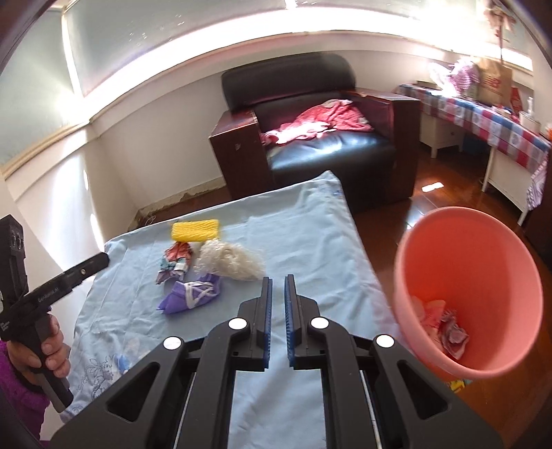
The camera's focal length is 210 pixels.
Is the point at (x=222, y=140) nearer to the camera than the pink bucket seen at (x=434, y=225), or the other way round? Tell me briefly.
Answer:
The pink bucket seen at (x=434, y=225), it seems.
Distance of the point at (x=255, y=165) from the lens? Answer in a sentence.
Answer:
I'd estimate 30.2 inches.
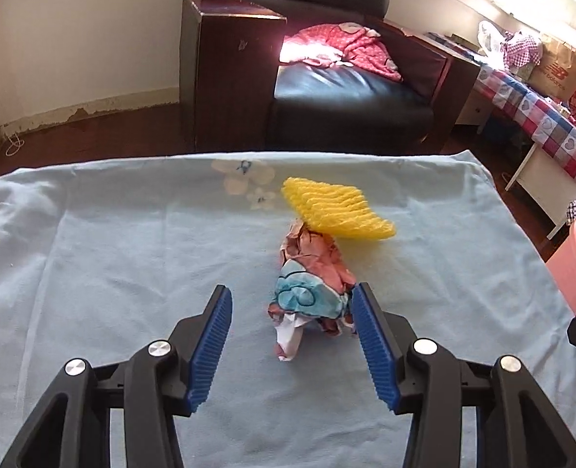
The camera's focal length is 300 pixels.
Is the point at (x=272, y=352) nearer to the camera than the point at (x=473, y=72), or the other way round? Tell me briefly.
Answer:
The point at (x=272, y=352), it seems.
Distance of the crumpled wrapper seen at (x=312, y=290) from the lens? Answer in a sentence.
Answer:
I'd estimate 5.8 inches.
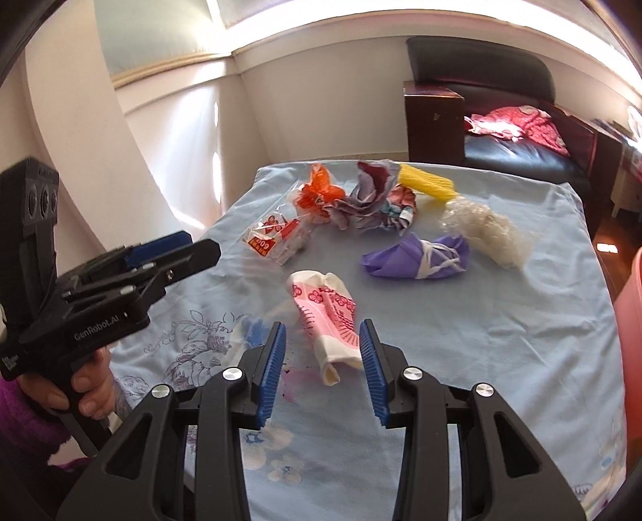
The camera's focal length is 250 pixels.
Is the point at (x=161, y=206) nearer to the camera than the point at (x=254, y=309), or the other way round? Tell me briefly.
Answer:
The point at (x=254, y=309), it seems.
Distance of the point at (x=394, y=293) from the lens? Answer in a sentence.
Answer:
I'd estimate 8.0 inches.
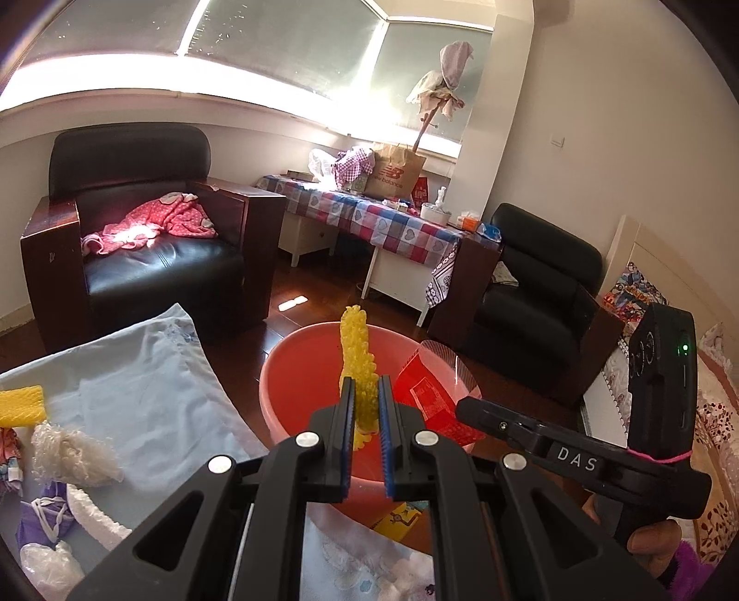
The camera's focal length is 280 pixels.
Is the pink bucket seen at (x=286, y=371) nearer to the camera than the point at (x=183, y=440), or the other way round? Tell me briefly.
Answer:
The point at (x=183, y=440), it seems.
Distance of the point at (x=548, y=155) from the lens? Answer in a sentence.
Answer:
I'd estimate 55.2 inches.
